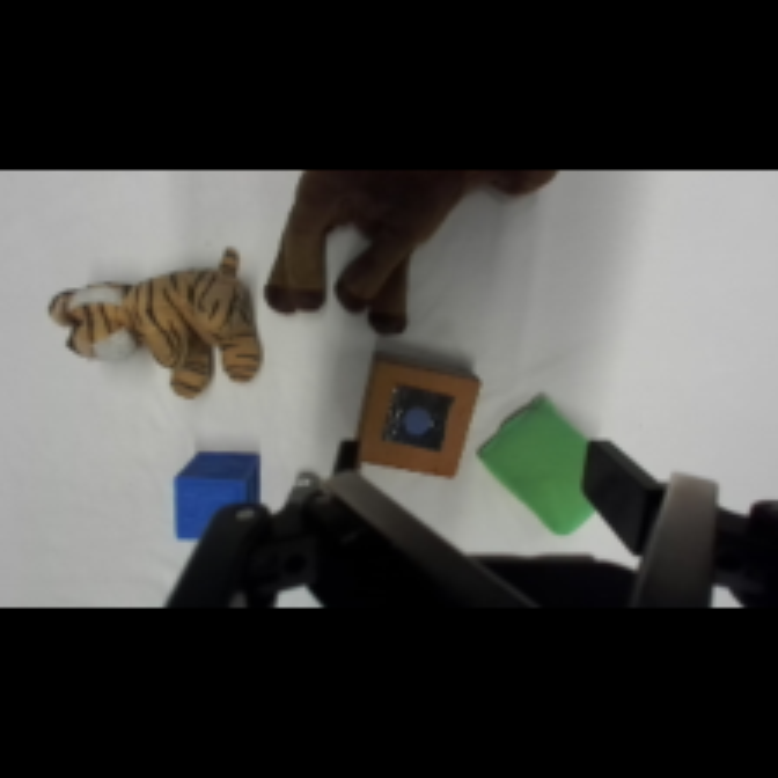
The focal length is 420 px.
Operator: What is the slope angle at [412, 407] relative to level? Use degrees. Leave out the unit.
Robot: 1
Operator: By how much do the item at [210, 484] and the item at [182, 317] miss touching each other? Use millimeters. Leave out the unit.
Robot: 56
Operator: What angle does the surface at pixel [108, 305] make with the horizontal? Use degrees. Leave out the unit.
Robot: 27
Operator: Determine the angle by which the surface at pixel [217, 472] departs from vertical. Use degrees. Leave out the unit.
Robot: 5
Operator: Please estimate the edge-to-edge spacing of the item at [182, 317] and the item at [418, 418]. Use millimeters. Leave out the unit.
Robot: 87
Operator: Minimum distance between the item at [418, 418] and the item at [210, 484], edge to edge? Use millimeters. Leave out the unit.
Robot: 89
